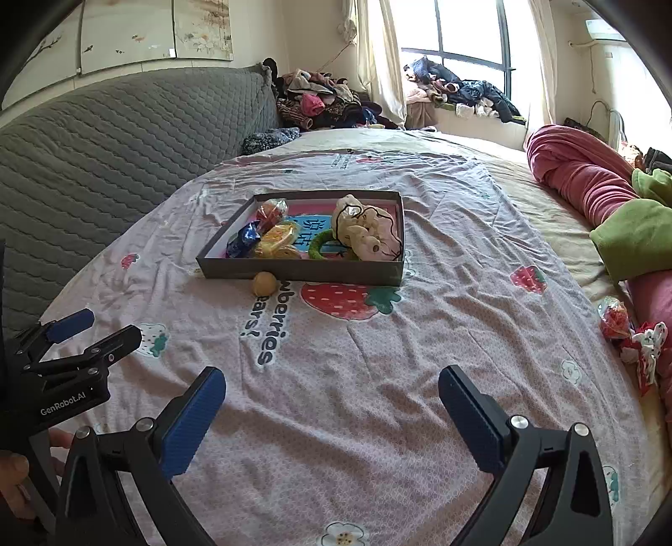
The spot at pixel (484, 276) appears at a camera distance of 30.6 cm.
The segment joining the spot at pixel (352, 158) and the spot at pixel (484, 276) has a length of 62.2 cm.
Seen from the camera, the spot at pixel (352, 158) lies at a depth of 75.1 cm.
The camera sees the spot at pixel (417, 120) at a depth of 206.5 cm.
Along the camera's viewing axis, the spot at pixel (250, 156) is 86.7 cm out.
The spot at pixel (417, 120) lies at a distance from the spot at pixel (250, 156) of about 205.9 cm.
